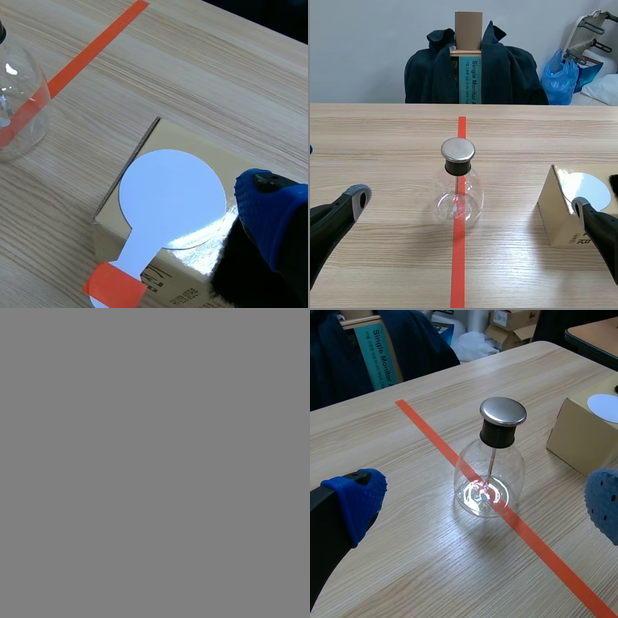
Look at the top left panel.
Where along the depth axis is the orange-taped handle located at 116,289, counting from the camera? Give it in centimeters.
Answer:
17.1cm
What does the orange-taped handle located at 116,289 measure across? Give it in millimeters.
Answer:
21mm
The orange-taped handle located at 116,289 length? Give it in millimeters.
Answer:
30mm
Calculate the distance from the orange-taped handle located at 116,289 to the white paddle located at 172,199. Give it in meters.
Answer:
0.065m
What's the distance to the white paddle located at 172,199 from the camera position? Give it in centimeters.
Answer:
20.1cm
